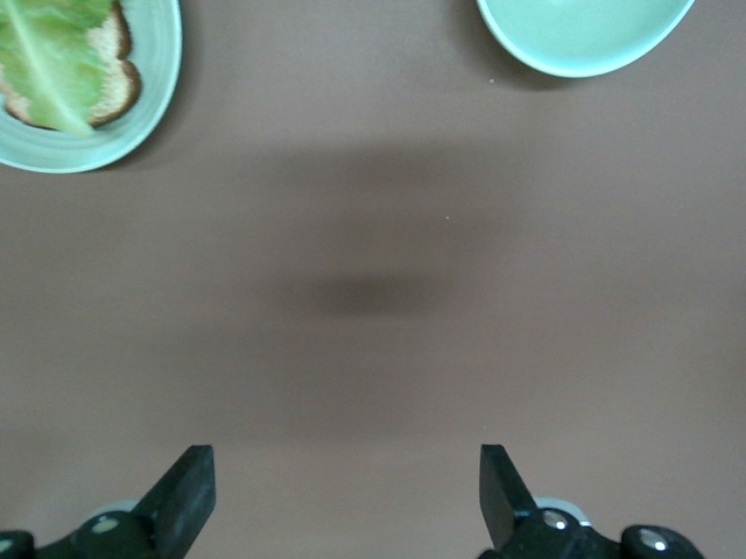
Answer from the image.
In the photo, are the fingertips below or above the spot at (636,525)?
above
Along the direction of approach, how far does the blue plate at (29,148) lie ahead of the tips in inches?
6.5 inches
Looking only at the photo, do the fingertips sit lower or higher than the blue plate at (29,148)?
lower
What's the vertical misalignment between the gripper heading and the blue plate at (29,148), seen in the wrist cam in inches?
5.7 inches up
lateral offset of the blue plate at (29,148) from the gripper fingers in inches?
9.3 inches left
